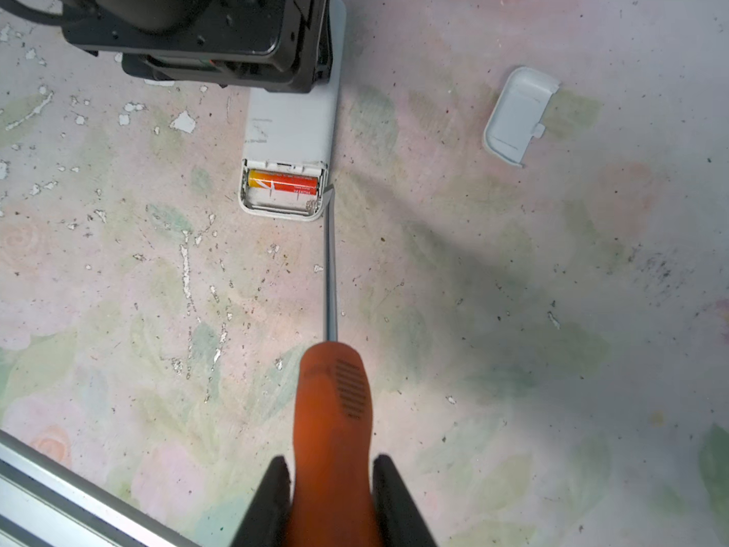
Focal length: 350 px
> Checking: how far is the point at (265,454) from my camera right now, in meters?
0.216 m
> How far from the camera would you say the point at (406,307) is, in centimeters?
22.6 cm
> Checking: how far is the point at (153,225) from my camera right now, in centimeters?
21.8 cm
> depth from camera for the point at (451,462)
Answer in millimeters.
223 mm
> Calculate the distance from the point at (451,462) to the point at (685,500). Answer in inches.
5.6 in
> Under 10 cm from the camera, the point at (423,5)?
no
